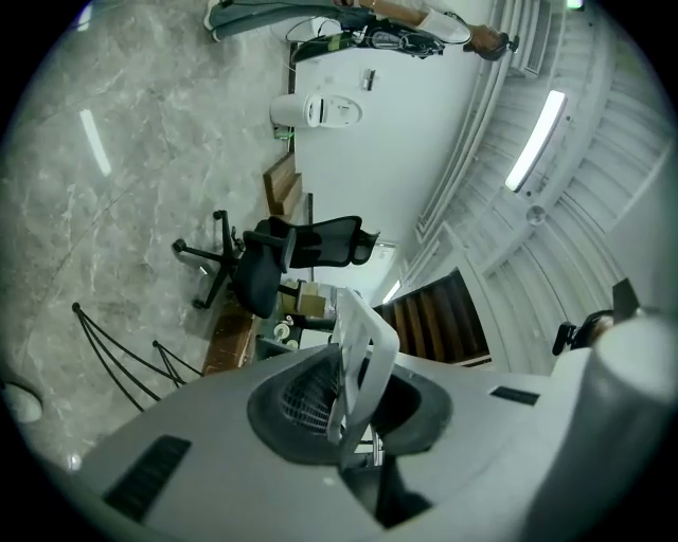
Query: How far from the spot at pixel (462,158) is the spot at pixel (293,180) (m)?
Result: 2.48
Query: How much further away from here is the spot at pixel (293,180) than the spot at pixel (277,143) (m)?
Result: 0.53
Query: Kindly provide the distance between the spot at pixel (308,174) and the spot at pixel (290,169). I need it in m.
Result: 0.38
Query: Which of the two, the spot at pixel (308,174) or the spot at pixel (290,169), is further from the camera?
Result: spot at pixel (308,174)
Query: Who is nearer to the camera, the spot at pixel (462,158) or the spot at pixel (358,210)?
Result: spot at pixel (462,158)
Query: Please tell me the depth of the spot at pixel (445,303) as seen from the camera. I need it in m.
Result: 2.15
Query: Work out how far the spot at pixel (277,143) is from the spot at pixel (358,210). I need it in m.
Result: 1.74
